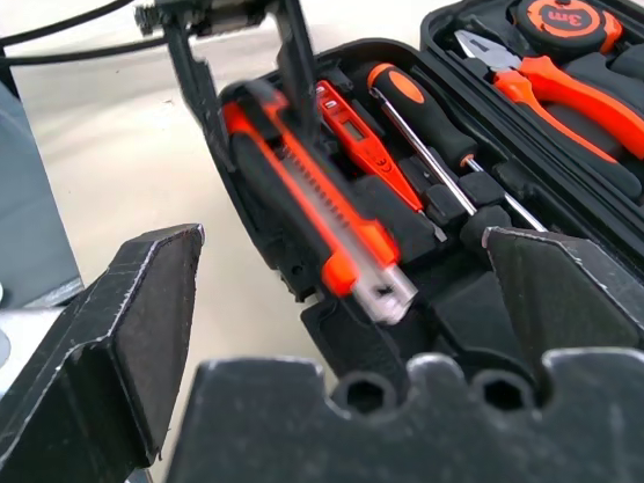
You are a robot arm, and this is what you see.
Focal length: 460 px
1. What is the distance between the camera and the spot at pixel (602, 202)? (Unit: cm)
21.8 cm.
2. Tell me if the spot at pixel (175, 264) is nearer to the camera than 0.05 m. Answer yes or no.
No.
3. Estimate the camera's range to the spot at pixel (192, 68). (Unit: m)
0.208 m.
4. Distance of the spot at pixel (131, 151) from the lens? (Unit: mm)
281 mm.
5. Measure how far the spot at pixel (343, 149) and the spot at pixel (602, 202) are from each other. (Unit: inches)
5.1 in.
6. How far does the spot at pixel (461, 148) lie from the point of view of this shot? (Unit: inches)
9.5 in.
